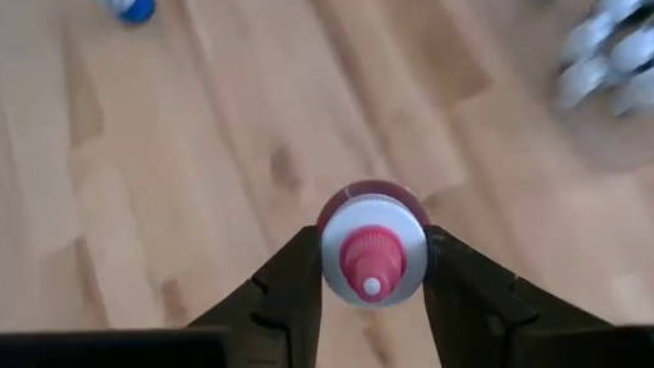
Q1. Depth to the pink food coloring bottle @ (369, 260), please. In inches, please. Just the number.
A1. 3.5

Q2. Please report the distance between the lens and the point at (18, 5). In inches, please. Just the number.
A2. 14.2

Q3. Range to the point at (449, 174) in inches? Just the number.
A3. 10.3

